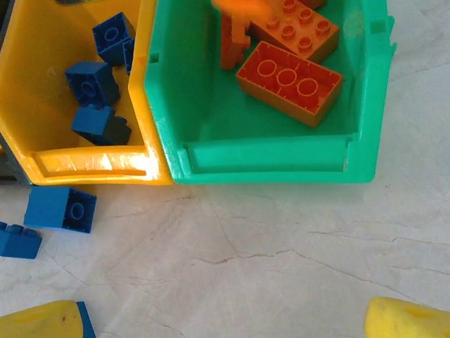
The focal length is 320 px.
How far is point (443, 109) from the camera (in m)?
0.196
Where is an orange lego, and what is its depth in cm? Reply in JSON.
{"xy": [293, 84], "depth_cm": 20.6}
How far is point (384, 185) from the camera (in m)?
0.196
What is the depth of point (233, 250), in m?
0.217
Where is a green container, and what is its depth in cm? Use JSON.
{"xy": [298, 154], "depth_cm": 17.6}
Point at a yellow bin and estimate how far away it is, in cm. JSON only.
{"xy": [31, 105], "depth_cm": 23.5}
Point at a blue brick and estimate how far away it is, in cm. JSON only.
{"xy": [14, 241], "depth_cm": 25.0}
